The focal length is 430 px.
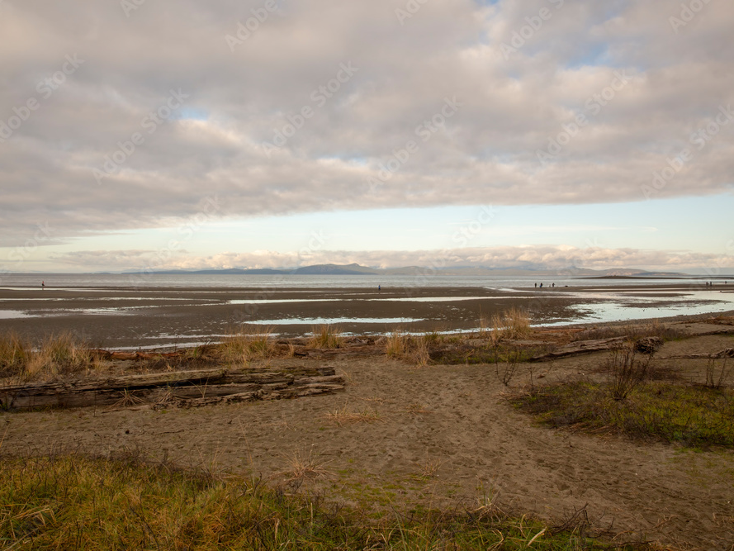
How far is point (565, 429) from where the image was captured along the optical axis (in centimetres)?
651

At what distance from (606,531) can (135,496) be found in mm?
4031

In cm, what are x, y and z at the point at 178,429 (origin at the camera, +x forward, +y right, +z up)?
(671, -296, -243)

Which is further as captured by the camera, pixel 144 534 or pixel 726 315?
pixel 726 315

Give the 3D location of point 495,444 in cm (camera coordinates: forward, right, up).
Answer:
(601, 178, -235)

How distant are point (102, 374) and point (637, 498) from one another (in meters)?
10.3

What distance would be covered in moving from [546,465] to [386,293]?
4259 cm

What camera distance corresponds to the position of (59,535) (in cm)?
311

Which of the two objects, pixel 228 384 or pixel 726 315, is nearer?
pixel 228 384

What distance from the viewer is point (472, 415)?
7.32 metres

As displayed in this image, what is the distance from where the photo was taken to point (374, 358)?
41.4 feet

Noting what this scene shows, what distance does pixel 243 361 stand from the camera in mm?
11773

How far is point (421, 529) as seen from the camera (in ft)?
11.6

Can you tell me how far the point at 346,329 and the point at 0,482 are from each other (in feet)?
58.8

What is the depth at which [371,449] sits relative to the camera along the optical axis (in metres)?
5.85

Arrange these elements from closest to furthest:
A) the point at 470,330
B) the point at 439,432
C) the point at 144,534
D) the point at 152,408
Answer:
the point at 144,534 < the point at 439,432 < the point at 152,408 < the point at 470,330

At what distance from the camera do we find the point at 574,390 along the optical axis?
8.07 metres

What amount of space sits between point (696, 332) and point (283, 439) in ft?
50.9

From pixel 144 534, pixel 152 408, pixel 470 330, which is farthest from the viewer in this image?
pixel 470 330

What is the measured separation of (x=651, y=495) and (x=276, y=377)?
256 inches

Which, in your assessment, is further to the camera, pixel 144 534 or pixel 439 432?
pixel 439 432

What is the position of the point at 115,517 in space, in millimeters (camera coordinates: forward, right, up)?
(3390, -2009, -1934)

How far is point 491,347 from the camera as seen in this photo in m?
13.3
